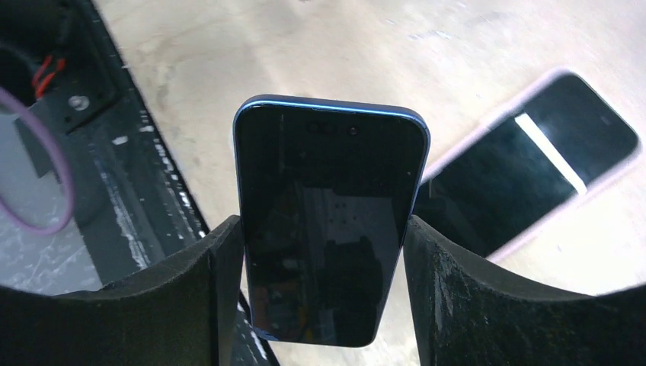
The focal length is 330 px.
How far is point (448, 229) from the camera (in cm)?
22.9
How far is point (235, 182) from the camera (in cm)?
27.8
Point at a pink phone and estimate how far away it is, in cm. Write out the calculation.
Position in the image: (550, 148)
Opposite edges: (484, 119), (555, 214)
Span in pixels = √((555 - 484)² + (214 - 119)²) = 119 px
True span ≈ 8.0 cm
Depth = focal length × true span / span in pixels = 330 × 8.0 / 119 = 22.2 cm
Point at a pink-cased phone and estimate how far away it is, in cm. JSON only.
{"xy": [505, 110], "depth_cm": 23.2}
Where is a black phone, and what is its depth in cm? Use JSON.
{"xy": [330, 154], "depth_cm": 12.1}
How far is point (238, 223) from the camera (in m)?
0.131
